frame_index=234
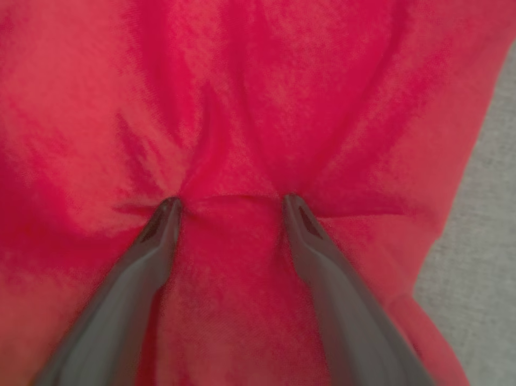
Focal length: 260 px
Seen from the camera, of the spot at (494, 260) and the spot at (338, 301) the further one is the spot at (494, 260).
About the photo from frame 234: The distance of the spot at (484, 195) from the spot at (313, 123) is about 6.3 cm.
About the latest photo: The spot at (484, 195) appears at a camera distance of 9.0 cm.
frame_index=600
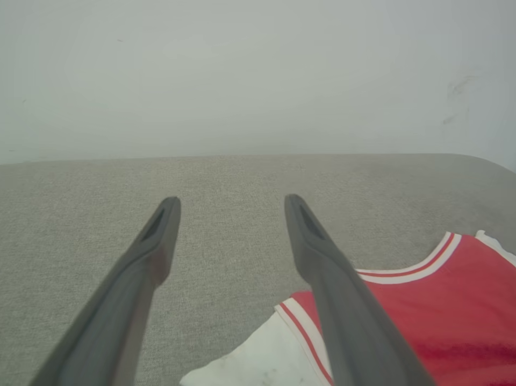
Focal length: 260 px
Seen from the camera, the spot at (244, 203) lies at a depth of 33.7 cm.
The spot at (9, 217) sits 27.7 cm from the camera.
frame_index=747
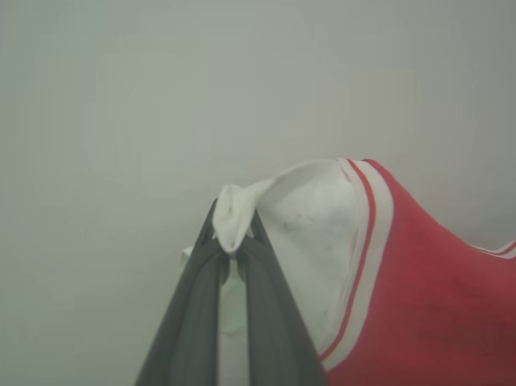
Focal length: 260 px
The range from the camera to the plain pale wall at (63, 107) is 21.9 cm.
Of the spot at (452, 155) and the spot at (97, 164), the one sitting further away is the spot at (452, 155).
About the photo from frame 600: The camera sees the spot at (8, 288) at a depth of 20.9 cm.
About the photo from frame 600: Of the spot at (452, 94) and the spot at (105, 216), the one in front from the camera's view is the spot at (105, 216).
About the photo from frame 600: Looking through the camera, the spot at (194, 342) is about 19.8 cm away.
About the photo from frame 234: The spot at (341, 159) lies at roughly 9.6 cm from the camera.
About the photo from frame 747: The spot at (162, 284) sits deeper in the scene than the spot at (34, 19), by 9.5 cm.
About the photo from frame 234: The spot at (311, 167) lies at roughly 9.8 cm from the camera.
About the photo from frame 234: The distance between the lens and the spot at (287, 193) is 10.0 cm.
